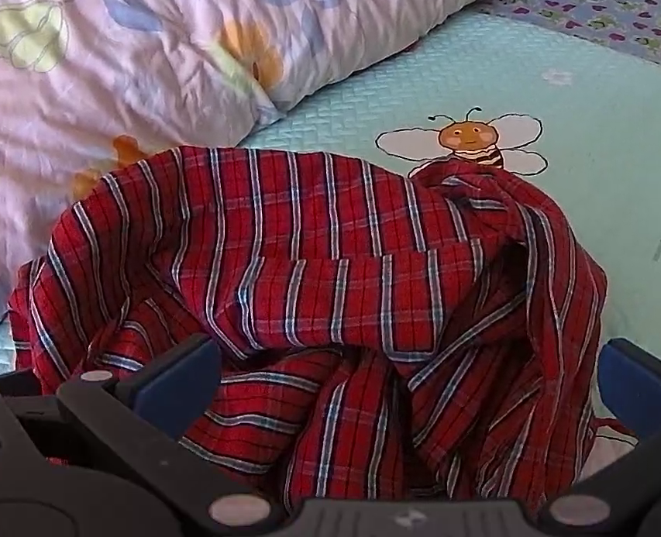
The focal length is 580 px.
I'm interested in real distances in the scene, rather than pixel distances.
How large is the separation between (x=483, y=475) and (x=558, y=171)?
38.2 centimetres

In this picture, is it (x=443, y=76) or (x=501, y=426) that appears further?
(x=443, y=76)

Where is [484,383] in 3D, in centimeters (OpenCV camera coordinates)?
(8.5, 6.6, 31.1)

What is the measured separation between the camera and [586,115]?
24.82 inches

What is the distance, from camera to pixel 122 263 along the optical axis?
13.14 inches

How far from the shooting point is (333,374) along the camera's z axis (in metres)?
0.316

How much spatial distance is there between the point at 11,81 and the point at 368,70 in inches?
18.63

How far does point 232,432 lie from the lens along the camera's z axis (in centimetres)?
28.8

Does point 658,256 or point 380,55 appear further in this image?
point 380,55

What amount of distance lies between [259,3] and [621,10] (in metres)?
0.748

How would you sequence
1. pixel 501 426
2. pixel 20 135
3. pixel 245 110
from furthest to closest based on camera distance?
1. pixel 245 110
2. pixel 20 135
3. pixel 501 426

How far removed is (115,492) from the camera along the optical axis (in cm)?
6.2

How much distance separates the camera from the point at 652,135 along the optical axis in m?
0.590

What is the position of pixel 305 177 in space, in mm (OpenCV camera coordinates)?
(-17, -60, 381)

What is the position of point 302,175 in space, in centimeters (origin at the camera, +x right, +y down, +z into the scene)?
(-1.9, -6.2, 38.0)

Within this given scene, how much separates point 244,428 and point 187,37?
1.333ft

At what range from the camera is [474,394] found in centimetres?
30.9

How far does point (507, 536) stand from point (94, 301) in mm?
304

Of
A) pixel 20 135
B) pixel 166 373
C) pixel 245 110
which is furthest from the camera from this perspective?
pixel 245 110

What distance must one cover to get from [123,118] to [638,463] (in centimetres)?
51.1

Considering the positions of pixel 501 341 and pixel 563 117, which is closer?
pixel 501 341

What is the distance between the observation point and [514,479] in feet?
0.829

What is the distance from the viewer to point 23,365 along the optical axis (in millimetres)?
354
